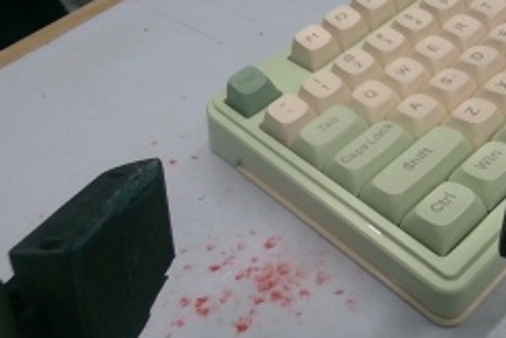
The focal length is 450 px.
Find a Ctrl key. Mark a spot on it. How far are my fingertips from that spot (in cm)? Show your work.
Where the fingertips would meet: pixel (334, 195), depth ≈ 10.8 cm
Ctrl key: pixel (448, 213), depth ≈ 13.9 cm
Ahead = object depth − fingertip depth = 13.9 − 10.8 = 3.1 cm
Right of the fingertips ≈ 3.6 cm
Down from the fingertips ≈ 0.4 cm
Distance = √(ahead² + right² + down²) = √(3.1² + 3.6² + 0.4²) = 4.8 cm
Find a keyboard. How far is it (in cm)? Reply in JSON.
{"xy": [477, 65], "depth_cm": 17.8}
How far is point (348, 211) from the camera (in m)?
0.156
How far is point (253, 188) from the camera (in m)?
0.206
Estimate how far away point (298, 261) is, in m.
0.175
